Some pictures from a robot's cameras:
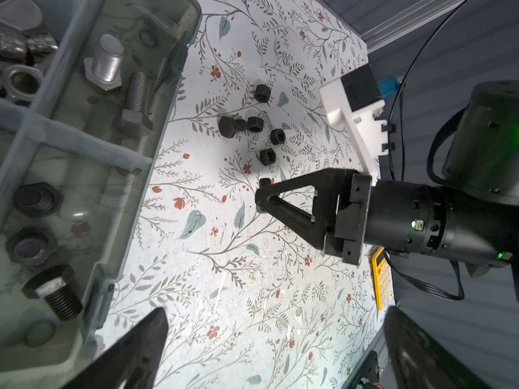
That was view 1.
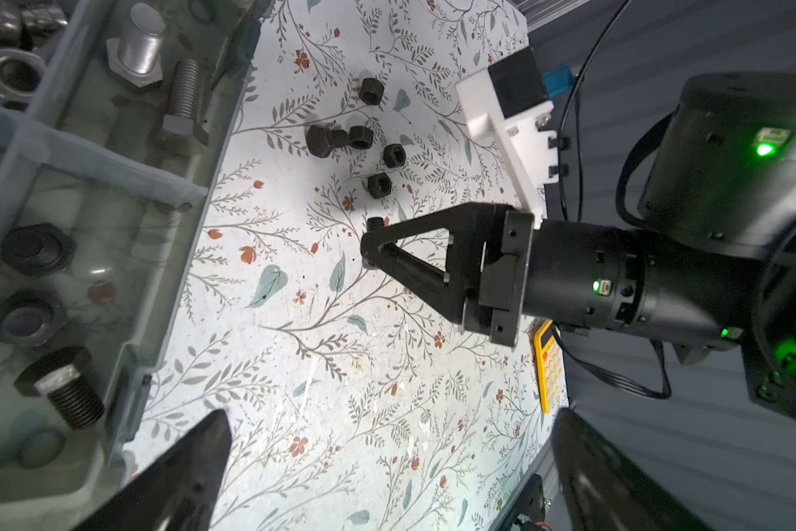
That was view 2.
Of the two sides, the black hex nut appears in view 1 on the left.
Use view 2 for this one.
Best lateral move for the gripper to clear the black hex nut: right.
